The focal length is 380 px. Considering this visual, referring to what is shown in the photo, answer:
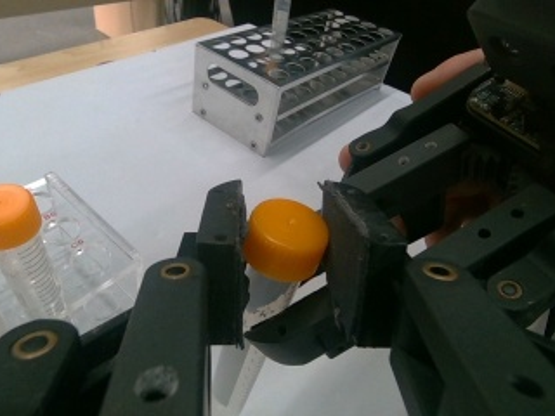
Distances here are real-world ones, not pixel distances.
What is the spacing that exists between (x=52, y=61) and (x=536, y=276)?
1.780 feet

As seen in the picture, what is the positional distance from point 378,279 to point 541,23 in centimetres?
8.1

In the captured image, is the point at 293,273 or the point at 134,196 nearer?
the point at 293,273

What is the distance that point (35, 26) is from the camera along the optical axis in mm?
1987

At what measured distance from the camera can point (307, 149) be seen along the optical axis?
384mm

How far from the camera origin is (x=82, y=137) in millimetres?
330

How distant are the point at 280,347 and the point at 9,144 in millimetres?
318

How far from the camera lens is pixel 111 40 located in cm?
53.0

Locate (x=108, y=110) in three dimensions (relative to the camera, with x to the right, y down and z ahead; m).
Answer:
(-0.171, -0.099, 0.367)

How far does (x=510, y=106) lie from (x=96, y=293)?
17.1 cm

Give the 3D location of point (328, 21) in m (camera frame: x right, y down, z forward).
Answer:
(0.060, -0.223, 0.456)

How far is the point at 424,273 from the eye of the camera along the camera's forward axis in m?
0.07

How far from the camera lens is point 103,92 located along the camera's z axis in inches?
15.24

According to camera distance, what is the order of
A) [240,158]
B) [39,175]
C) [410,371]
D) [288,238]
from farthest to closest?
[240,158], [39,175], [288,238], [410,371]

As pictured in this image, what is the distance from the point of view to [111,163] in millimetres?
313

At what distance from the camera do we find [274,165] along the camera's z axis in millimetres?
356

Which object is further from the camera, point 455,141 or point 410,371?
point 455,141

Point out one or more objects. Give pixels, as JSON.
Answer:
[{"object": "clear plastic tube", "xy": [267, 293]}]
